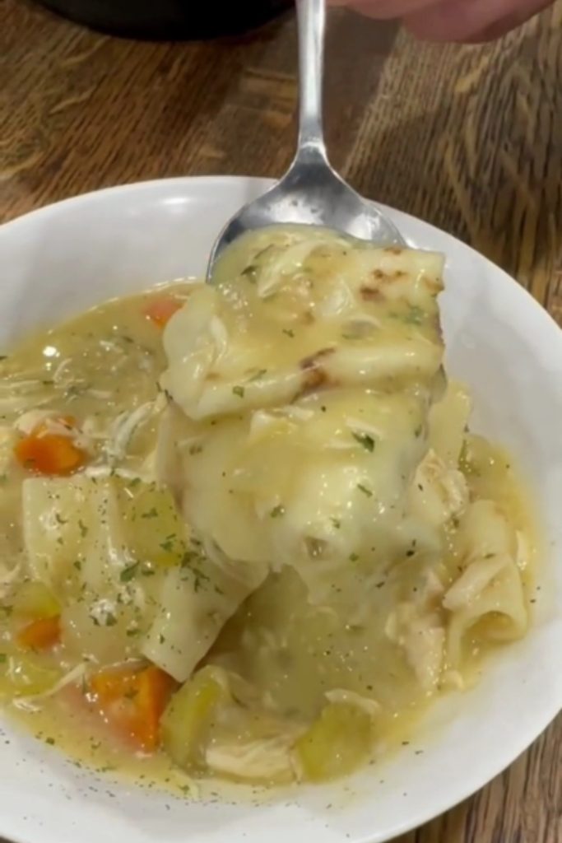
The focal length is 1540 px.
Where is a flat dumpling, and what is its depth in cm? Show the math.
Location: (304, 401)
Edges: (271, 568), (340, 237)
Apparent size = √((340 − 271)² + (568 − 237)²) = 338 px
Real size ≈ 7.1 cm
Depth = focal length × real size ÷ apparent size = 1540 × 7.1 ÷ 338 = 32.3 cm
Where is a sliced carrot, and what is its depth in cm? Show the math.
Location: (134, 701)
Edges: (108, 670), (160, 742)
Apparent size = √((160 − 108)² + (742 − 670)²) = 89 px
Real size ≈ 2.0 cm
Depth = focal length × real size ÷ apparent size = 1540 × 2.0 ÷ 89 = 34.6 cm
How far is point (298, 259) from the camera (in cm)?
34.8
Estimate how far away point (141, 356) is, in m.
0.435
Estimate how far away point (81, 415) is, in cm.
42.0
